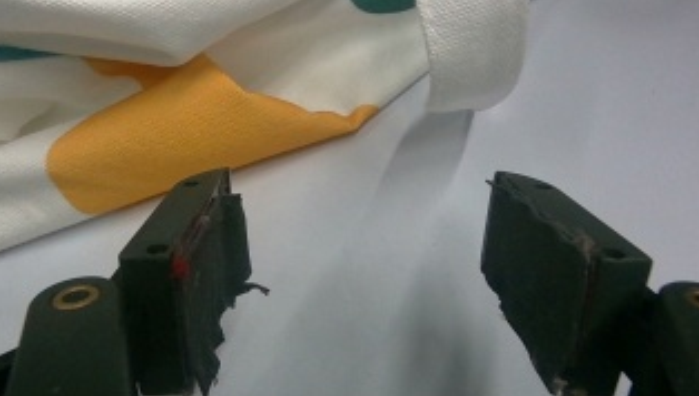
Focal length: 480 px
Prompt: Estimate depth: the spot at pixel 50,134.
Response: Approx. 5.1 inches

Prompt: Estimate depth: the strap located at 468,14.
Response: Approx. 4.0 inches

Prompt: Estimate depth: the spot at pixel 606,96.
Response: Approx. 6.6 inches

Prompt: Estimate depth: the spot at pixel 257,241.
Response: Approx. 5.4 inches

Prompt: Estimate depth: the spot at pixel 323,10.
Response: Approx. 6.0 inches

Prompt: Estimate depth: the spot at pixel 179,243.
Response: Approx. 2.8 inches

